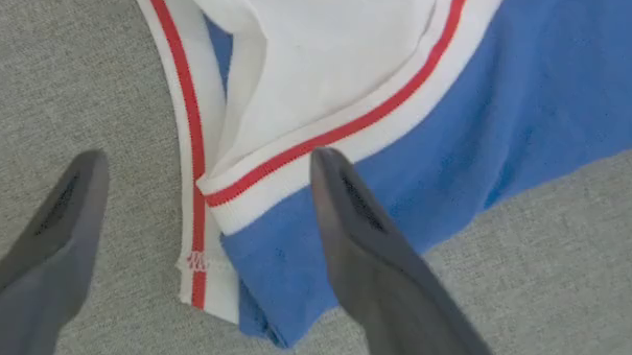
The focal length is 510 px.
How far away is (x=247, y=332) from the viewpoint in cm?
19.8

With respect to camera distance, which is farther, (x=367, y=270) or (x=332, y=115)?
(x=332, y=115)

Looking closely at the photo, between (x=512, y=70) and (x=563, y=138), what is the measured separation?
31mm

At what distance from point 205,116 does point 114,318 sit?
8.5 centimetres

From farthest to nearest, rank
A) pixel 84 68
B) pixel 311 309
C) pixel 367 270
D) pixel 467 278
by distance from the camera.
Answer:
1. pixel 467 278
2. pixel 311 309
3. pixel 84 68
4. pixel 367 270

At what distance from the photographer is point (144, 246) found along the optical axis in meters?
0.184

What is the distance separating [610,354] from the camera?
0.240m

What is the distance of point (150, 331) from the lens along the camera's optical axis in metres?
0.192

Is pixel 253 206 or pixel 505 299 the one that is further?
pixel 505 299

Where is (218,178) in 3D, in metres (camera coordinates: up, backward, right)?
(0.000, -0.169, -0.032)

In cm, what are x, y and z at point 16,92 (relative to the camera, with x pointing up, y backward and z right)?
(3.0, -16.3, -10.6)

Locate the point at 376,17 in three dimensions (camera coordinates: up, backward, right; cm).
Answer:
(5.1, -16.8, 1.9)

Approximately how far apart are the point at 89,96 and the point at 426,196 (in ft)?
0.402

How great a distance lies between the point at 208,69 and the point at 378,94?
58 millimetres

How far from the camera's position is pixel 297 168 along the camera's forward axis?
0.172 metres

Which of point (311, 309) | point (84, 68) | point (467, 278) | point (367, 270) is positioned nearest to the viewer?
point (367, 270)

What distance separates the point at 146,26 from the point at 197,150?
0.048 metres

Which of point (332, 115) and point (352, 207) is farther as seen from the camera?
point (332, 115)

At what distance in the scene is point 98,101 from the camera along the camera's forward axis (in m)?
0.169

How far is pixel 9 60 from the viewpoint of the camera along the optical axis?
0.526ft

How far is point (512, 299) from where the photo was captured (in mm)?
221

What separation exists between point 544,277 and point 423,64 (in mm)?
102

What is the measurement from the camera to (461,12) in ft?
0.582
